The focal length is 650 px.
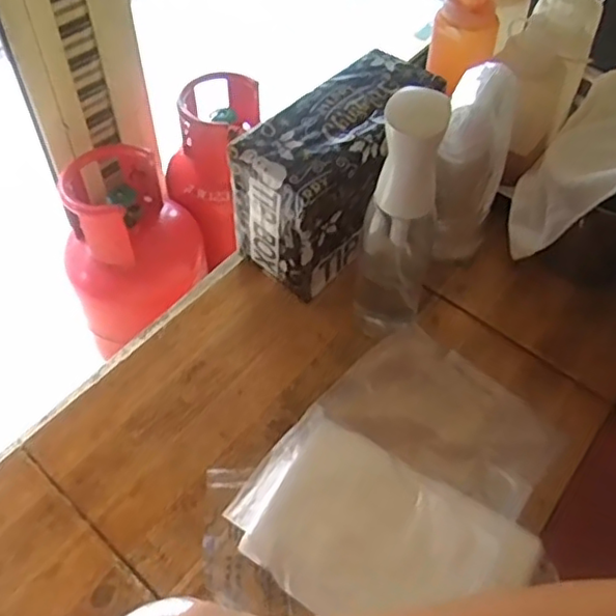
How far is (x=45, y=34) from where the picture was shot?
1185mm

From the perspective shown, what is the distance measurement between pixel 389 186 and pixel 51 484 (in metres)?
0.40

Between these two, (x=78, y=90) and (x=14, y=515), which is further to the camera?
(x=78, y=90)

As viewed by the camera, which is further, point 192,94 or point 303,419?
point 192,94

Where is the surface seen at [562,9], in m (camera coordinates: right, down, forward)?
(0.296, -0.346, 0.721)

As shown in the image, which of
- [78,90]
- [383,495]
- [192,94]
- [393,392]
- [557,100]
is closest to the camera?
[383,495]

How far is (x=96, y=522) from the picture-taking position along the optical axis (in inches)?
23.10

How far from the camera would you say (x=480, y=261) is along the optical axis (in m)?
0.75

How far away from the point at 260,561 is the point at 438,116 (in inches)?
14.93

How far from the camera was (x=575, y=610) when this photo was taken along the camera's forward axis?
0.39 metres

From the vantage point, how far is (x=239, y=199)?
2.190 feet

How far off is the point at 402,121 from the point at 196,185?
3.542 ft

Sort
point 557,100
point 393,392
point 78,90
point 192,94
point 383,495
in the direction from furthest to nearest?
point 192,94 → point 78,90 → point 557,100 → point 393,392 → point 383,495

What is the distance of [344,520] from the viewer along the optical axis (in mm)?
574

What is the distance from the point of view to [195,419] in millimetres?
645

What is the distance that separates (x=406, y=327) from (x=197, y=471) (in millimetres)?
257

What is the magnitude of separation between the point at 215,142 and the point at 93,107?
0.28 meters

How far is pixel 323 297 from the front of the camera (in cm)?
72.2

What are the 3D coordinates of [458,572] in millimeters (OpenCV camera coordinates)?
(118, 204, 551)

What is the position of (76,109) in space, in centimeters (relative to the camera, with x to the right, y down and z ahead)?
(-49.5, -42.4, 134.0)

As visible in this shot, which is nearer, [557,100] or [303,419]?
[303,419]

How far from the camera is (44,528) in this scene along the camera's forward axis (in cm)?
58.1

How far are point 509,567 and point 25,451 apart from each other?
429mm
